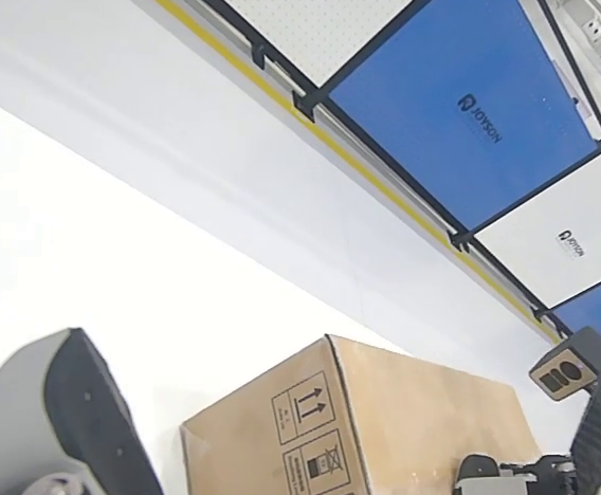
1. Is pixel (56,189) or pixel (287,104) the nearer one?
pixel (56,189)
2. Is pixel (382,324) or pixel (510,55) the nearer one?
pixel (382,324)
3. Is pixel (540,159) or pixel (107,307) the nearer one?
pixel (107,307)
